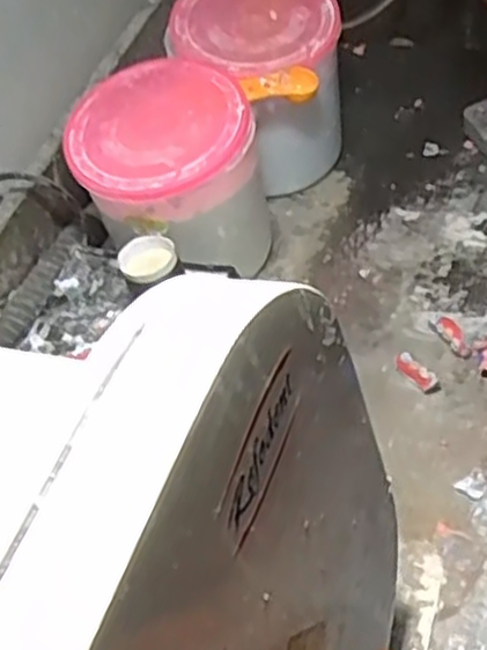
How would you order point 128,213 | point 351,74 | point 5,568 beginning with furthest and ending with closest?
point 351,74
point 128,213
point 5,568

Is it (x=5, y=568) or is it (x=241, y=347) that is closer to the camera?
(x=5, y=568)

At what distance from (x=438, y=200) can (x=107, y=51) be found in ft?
1.278

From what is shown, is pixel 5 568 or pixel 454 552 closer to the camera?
pixel 5 568

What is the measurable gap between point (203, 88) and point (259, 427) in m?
0.465

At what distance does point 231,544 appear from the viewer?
0.972ft

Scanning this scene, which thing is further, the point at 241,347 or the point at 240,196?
the point at 240,196

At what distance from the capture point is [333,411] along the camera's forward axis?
0.382 m

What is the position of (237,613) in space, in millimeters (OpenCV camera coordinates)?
(-2, 105, 308)

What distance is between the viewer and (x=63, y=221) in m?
0.818

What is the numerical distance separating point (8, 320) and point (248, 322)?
0.500 m

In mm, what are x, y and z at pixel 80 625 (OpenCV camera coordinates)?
(-43, 80, 229)

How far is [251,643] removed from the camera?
1.060 feet

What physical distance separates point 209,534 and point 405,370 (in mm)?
433

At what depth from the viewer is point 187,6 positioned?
772mm

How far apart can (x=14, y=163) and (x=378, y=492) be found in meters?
0.479

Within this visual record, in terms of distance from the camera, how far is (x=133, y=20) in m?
0.915

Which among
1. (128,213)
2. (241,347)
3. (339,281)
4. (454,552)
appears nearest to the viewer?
(241,347)

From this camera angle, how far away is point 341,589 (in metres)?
0.421

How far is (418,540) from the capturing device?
60.4 centimetres

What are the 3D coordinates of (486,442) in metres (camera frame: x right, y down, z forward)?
(0.189, 0.091, 0.636)

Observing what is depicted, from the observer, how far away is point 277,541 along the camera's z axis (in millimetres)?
332

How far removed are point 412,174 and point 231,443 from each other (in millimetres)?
601
